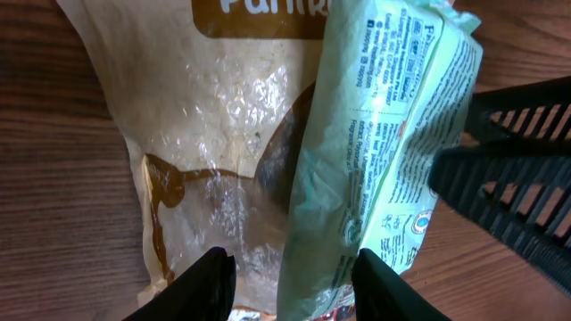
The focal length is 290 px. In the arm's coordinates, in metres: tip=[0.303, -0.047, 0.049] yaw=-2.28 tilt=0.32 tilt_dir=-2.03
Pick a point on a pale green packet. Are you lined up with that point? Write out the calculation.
Pale green packet: pixel (399, 63)
Spot straight below the gripper: (253, 196)
Offset right in the image ≈ 0.037 m
Offset up in the image ≈ 0.062 m
Image right, in the arm's axes = (cos(yaw), sin(yaw)) = (cos(-2.28), sin(-2.28)) = (-0.651, -0.759)
Image up, in the arm's axes = (-sin(yaw), cos(yaw)) = (0.759, -0.651)
Move = offset right · image right + offset up · image up = 0.037 · (-0.651, -0.759) + 0.062 · (0.759, -0.651) = (0.023, -0.068) m
Goal = tip + move = (0.303, -0.047) + (0.023, -0.068) = (0.326, -0.115) m
Distance to move = √(0.023² + (-0.068)²) = 0.072 m
Lined up (within 0.02 m)? 0.072 ≥ 0.02, so no
